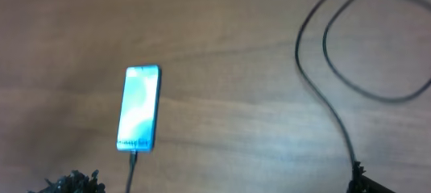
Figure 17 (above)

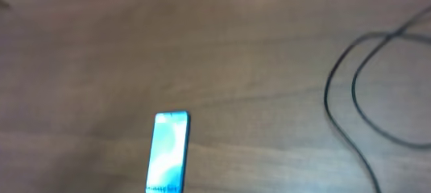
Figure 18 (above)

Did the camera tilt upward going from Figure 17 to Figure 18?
Yes.

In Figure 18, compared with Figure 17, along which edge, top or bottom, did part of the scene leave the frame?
Bottom.

